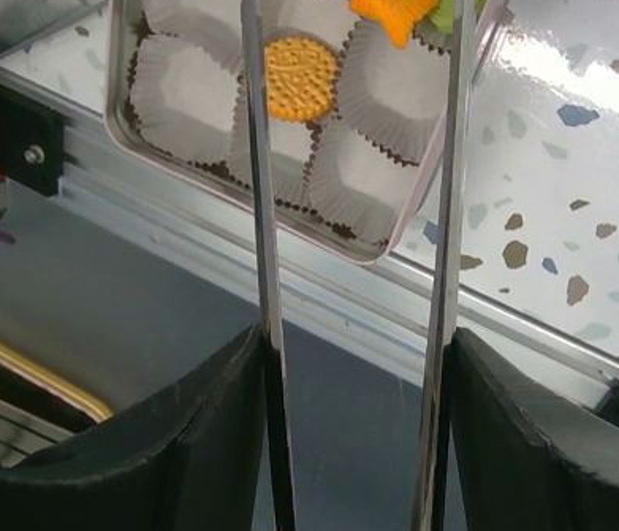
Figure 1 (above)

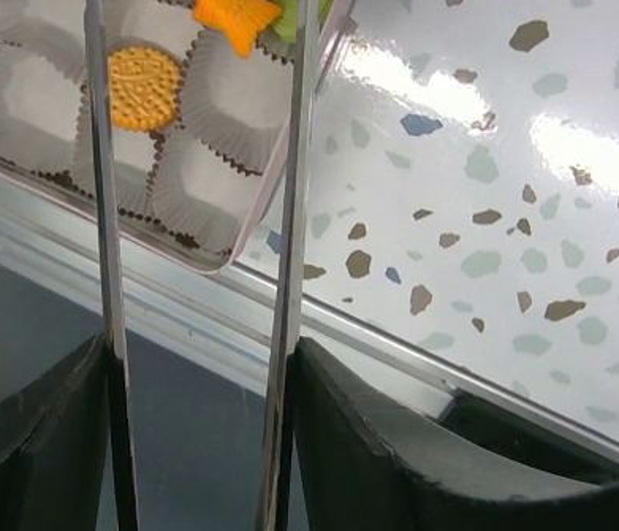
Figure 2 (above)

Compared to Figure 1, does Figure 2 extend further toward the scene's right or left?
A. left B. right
B
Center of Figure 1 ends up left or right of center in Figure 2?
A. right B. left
B
